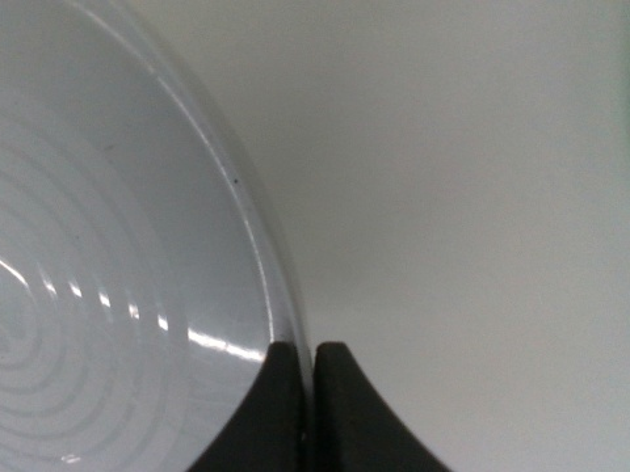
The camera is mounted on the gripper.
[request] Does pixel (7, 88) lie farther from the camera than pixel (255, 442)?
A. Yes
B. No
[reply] A. Yes
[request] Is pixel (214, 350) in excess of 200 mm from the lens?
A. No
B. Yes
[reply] A. No
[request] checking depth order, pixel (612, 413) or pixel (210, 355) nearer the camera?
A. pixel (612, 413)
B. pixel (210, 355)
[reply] B. pixel (210, 355)
